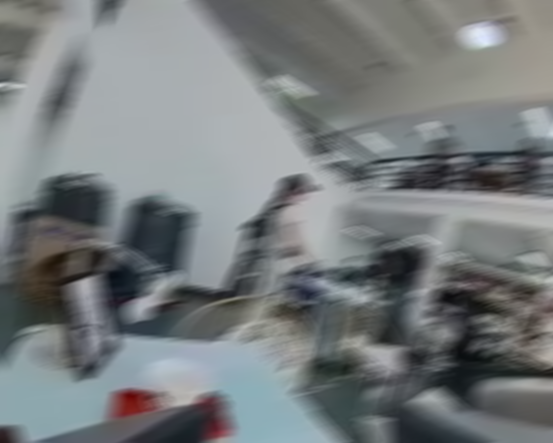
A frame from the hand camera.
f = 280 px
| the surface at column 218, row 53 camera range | 3.33m |
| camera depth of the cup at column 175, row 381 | 0.43m |
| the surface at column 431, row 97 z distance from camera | 4.57m |
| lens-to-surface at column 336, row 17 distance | 4.60m |
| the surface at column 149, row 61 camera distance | 2.99m |
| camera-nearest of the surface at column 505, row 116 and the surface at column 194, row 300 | The surface at column 194, row 300 |
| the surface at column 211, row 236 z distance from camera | 3.41m |
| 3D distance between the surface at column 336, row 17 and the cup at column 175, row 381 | 5.91m |
